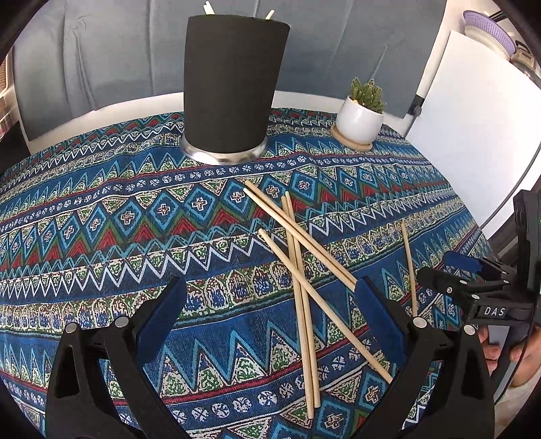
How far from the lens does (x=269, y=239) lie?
0.566 ft

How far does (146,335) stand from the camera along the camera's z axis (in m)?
0.063

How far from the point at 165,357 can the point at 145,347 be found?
0.060 m

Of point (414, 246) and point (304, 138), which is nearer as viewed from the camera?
point (414, 246)

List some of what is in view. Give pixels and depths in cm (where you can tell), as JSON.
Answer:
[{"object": "tall black utensil holder", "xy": [233, 91], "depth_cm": 16.9}, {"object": "small cactus", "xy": [360, 121], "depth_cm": 28.4}, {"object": "white board", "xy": [473, 118]}, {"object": "blue patterned tablecloth", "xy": [101, 236], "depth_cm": 14.0}, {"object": "single chopstick", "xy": [410, 266], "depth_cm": 18.1}]

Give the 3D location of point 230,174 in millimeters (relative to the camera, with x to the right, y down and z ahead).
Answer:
(-43, -50, 218)

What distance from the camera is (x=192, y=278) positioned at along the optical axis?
0.461 feet

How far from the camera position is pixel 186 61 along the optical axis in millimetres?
153

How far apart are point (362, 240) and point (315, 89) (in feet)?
1.401

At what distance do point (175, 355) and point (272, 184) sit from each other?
180 millimetres

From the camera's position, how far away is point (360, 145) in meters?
0.316

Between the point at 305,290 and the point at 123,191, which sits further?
the point at 123,191

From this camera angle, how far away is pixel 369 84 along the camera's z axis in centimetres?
25.5

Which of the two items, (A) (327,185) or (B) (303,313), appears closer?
(B) (303,313)

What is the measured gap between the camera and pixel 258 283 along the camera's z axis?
0.489 feet

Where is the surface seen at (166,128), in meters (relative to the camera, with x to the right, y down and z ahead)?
(-0.148, -0.133, 0.252)

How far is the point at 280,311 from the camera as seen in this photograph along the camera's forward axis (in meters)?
0.138

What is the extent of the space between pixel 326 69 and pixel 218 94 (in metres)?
0.383
